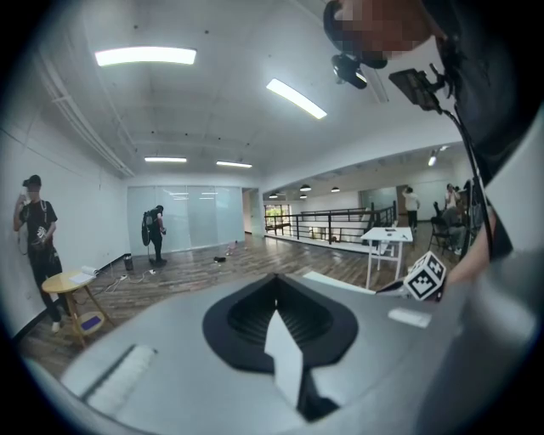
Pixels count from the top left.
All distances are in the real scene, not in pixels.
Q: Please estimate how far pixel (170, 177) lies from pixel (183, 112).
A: Straight-line distance, pixel (170, 177) to pixel (183, 112): 2.27 meters.
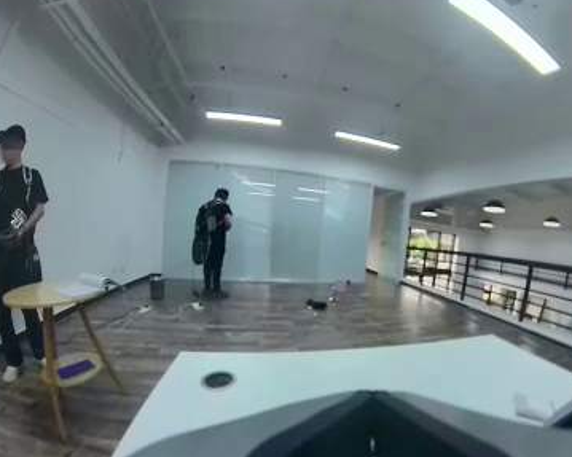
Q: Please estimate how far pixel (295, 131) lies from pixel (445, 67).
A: Straight-line distance, pixel (295, 131) to pixel (445, 67): 2.96 meters.
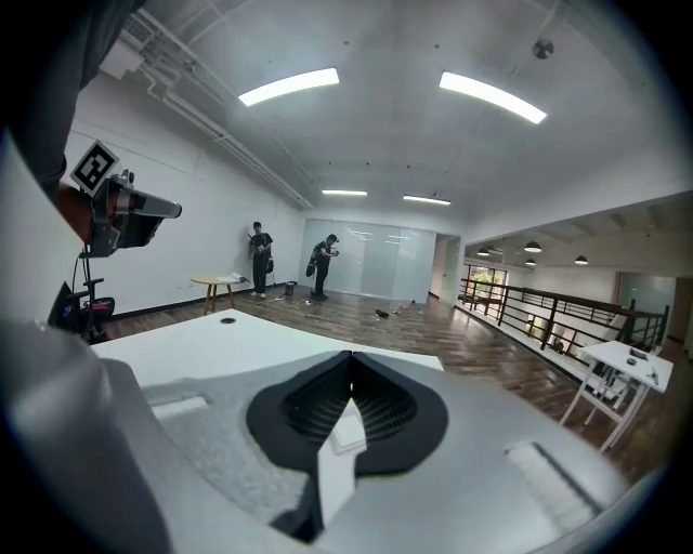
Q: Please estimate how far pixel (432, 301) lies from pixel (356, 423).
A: Straight-line distance, pixel (432, 301) to pixel (356, 423): 5.63 meters.
